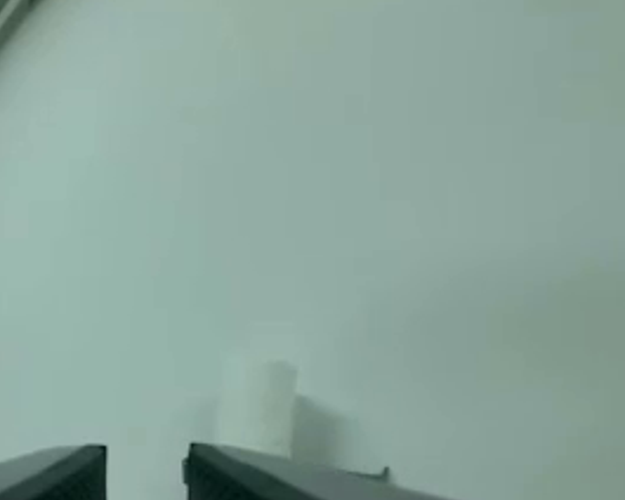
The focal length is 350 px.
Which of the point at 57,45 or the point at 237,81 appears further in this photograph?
the point at 57,45

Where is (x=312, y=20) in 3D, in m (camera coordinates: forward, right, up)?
(0.444, 0.020, 0.294)

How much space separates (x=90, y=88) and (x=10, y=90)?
0.59 m

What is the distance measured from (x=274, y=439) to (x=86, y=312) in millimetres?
396

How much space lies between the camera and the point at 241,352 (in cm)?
38.1

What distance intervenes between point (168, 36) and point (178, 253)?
40.1 centimetres

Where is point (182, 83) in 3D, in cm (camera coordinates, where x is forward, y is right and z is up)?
(50.4, -18.1, 26.2)

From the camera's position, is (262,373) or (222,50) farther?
(222,50)

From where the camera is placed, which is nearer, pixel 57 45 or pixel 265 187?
pixel 265 187

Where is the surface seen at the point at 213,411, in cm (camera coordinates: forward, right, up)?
(37.4, -10.1, -18.4)

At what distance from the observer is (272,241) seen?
399 millimetres

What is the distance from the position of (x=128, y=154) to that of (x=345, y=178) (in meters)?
0.36

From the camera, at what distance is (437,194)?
35.6 centimetres

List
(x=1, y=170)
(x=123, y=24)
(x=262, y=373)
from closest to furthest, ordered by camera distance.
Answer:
(x=262, y=373) < (x=123, y=24) < (x=1, y=170)

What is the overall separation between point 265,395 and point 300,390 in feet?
0.28

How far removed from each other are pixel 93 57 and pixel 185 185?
1.585 feet

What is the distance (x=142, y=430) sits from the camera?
396 millimetres

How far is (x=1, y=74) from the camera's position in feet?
3.03

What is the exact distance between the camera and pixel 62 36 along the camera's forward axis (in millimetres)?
737

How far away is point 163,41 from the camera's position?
547mm

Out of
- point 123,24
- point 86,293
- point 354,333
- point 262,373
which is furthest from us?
point 123,24

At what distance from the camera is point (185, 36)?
0.53 m

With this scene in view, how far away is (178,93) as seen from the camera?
502 mm
